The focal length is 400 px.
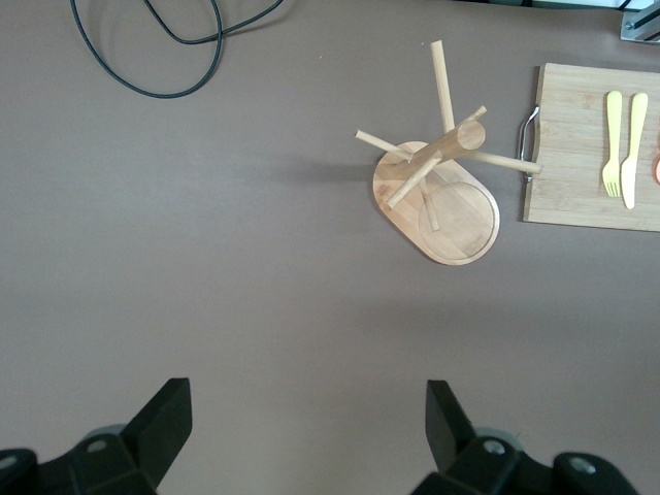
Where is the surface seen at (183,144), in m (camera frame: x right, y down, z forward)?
(-0.226, -0.161, 0.599)

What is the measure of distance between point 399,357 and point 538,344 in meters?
0.232

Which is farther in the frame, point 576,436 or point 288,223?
point 576,436

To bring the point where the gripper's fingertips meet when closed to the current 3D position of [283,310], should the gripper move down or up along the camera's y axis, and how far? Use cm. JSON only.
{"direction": "down", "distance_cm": 3.0}

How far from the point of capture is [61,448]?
63.3cm

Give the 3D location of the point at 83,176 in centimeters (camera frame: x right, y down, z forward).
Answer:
(-37.6, -11.3, 59.6)

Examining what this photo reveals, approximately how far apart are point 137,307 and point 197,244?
0.137 meters

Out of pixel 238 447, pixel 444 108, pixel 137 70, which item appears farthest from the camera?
pixel 238 447

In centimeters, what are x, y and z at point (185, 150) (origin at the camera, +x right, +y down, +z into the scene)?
(-22.3, -15.3, 59.9)

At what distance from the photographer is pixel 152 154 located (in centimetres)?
59.8

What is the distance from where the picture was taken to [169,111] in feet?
1.946

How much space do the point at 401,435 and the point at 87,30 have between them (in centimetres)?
78.8

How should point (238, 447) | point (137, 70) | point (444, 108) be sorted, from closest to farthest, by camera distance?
point (444, 108), point (137, 70), point (238, 447)

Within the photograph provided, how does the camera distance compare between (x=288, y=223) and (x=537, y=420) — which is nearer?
(x=288, y=223)

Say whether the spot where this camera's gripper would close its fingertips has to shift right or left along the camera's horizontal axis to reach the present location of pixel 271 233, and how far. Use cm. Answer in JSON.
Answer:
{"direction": "left", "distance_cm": 8.5}

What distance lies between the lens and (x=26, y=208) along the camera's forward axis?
1.956ft

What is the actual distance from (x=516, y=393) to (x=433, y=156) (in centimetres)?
47.9

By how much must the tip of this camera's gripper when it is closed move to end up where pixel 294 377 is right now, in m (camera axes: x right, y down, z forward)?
(-0.052, 0.139, 0.475)

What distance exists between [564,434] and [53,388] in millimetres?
838

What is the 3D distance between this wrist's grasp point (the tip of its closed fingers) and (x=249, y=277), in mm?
473

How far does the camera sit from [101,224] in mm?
604

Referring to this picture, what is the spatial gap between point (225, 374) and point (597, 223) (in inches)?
24.98

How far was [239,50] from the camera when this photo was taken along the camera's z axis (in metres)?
0.589

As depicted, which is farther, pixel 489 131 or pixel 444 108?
pixel 489 131

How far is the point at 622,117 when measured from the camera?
60.6 cm

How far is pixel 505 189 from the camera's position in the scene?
0.627 m

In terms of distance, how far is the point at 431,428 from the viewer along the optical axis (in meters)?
0.141
